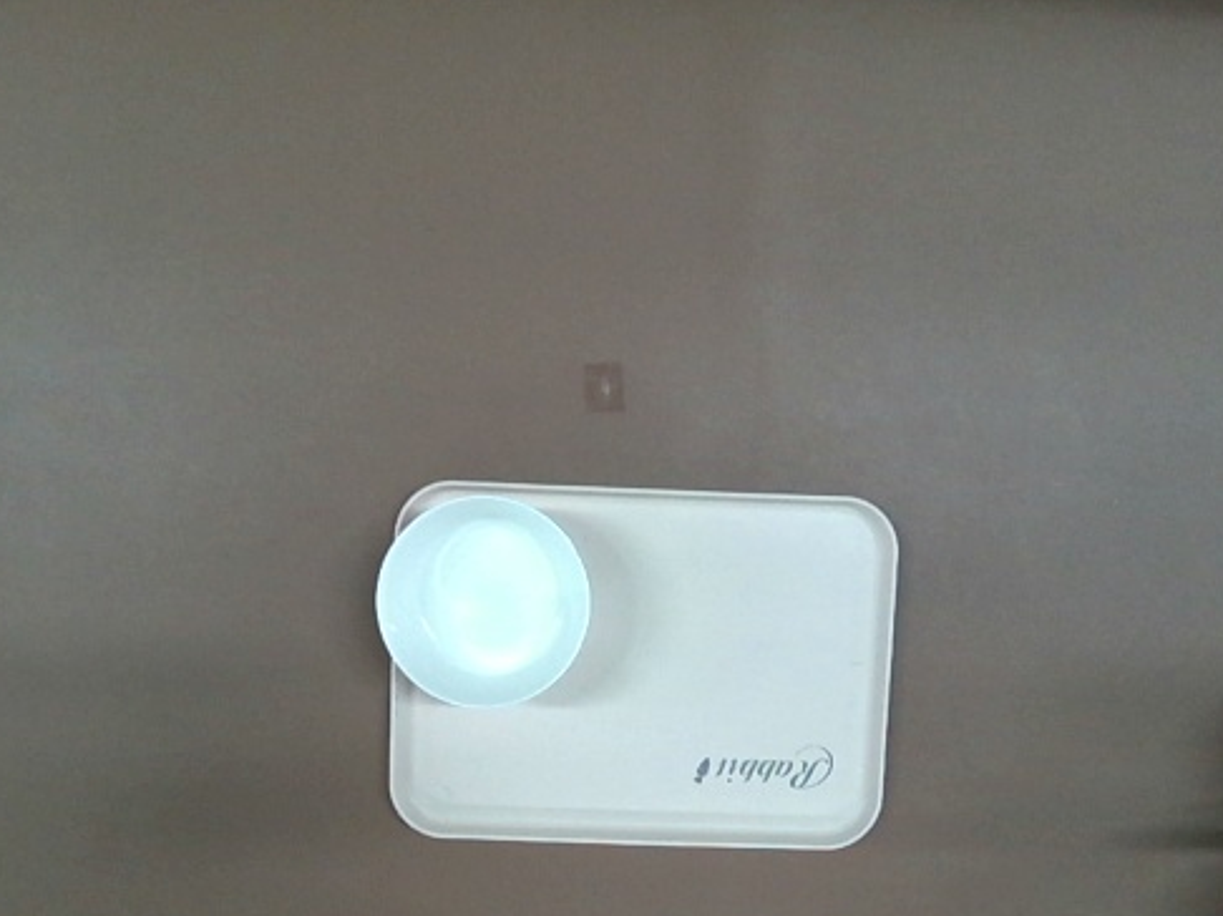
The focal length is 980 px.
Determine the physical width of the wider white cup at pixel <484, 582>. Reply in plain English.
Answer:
Somewhere near 4.8 in.
